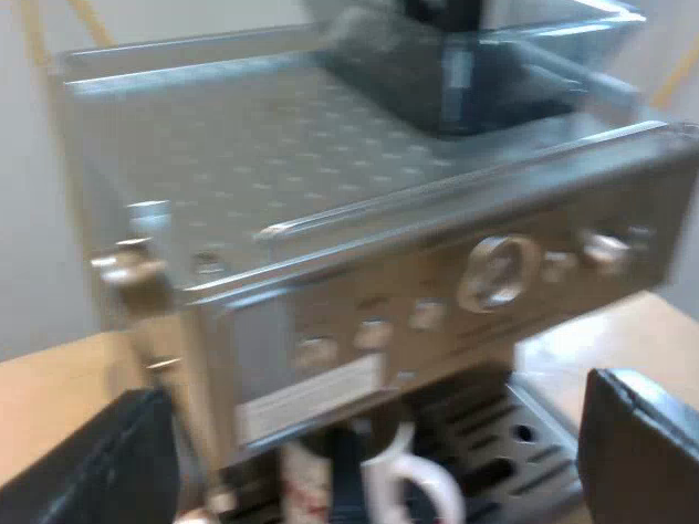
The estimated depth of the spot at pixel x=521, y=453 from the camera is fifty-two centimetres.
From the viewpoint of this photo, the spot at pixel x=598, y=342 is seventy-two centimetres away.
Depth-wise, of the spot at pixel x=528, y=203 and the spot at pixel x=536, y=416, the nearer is the spot at pixel x=528, y=203.
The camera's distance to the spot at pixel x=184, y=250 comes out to twenty-six centimetres.
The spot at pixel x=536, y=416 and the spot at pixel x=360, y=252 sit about thirty-five centimetres from each other.
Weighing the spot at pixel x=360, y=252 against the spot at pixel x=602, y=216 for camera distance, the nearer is the spot at pixel x=360, y=252.
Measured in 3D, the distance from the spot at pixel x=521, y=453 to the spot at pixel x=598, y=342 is twenty-five centimetres.
